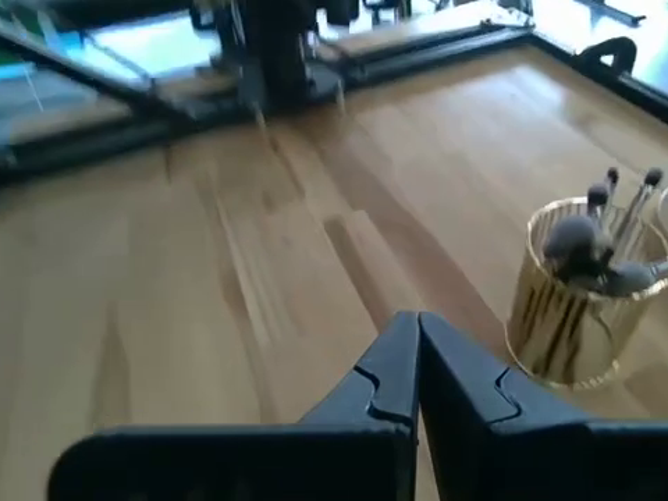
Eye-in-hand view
> How much distance separates the camera from the spot at x=116, y=459?
37 mm
> I need to know: is the spot at x=503, y=213 over 210 mm from the camera? (Y/N)
Y
> Which is nearest the camera out of the spot at x=220, y=340 and the spot at x=203, y=155?
The spot at x=220, y=340
> I need to know which of the spot at x=173, y=412 and the spot at x=632, y=312 is farther from the camera.
The spot at x=173, y=412
